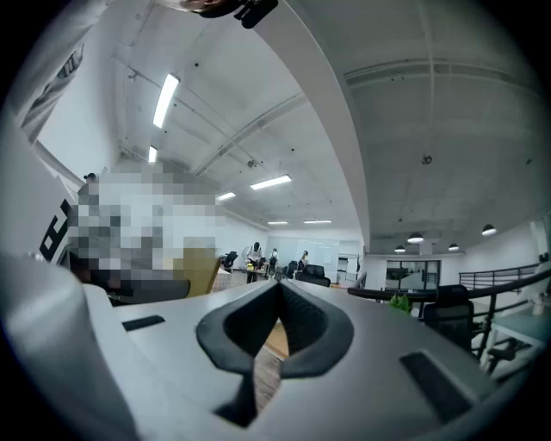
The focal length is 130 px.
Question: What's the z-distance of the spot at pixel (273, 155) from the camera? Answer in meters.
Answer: The depth is 3.1 m.

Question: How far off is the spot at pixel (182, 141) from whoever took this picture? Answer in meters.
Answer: Estimated at 2.7 m.

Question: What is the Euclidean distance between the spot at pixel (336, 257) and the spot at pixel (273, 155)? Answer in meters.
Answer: They're about 4.7 m apart.

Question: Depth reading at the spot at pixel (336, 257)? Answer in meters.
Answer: Somewhere near 5.2 m.

